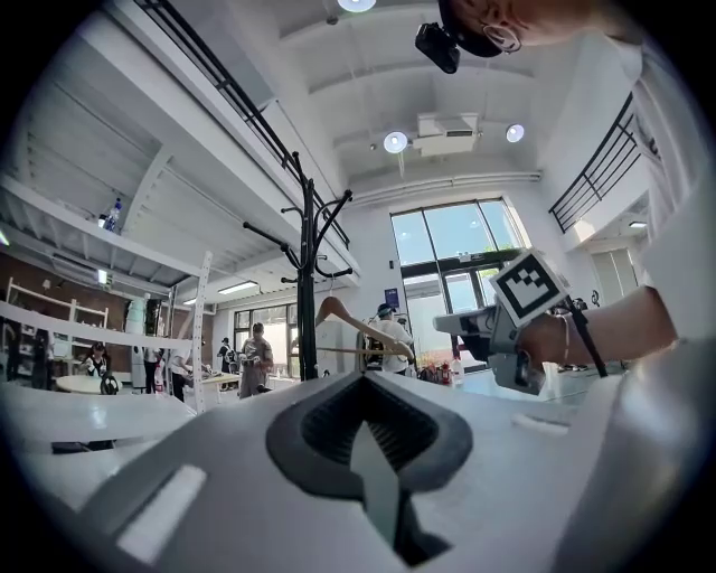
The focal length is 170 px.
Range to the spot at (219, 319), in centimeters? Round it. roughly 427 cm
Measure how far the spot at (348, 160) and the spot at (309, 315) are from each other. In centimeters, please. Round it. roughly 487 cm
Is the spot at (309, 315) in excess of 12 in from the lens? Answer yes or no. yes
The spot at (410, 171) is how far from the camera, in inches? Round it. roughly 154 in
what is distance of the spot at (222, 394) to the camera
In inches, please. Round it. roughly 122 in
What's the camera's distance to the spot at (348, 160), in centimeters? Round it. roughly 389 cm
